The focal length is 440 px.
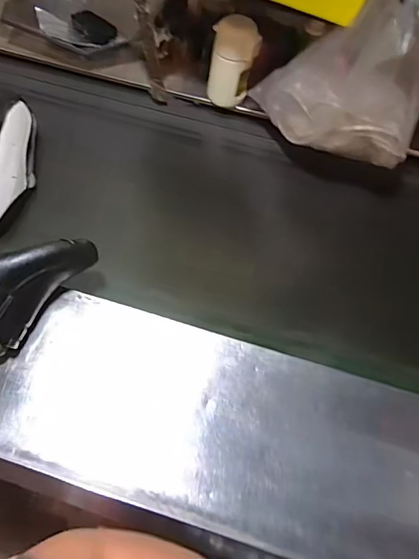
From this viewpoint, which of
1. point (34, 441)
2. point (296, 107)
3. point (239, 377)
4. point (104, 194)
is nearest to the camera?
point (34, 441)

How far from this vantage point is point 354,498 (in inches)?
21.16

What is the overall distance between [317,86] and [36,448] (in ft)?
2.089

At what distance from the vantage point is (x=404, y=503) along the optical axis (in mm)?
539

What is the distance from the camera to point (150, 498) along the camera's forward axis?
50.8 cm

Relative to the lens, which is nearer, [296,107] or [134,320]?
[134,320]

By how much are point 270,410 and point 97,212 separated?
1.639 feet

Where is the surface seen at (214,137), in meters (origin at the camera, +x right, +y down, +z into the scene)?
(0.010, -0.289, 0.871)

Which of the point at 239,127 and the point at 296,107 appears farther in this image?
the point at 239,127

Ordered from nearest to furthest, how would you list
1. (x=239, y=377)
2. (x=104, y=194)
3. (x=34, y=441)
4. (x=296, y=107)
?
1. (x=34, y=441)
2. (x=239, y=377)
3. (x=296, y=107)
4. (x=104, y=194)

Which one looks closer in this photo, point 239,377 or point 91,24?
point 239,377

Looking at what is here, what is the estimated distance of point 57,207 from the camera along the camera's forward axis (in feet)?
2.536

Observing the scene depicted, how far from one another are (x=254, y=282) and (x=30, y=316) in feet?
1.521

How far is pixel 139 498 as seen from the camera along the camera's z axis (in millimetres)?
510

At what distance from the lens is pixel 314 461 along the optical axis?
55.4 cm

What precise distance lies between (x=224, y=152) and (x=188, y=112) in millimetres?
111

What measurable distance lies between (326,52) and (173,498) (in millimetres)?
626

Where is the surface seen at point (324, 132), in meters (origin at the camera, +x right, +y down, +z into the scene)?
(0.178, -0.230, 0.682)

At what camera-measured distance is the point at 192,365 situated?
1.935ft

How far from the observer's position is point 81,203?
2.652 feet

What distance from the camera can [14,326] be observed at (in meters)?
0.517

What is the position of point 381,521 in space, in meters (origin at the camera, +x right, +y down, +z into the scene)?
(0.194, 0.274, 0.530)

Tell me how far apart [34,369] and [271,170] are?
570 millimetres
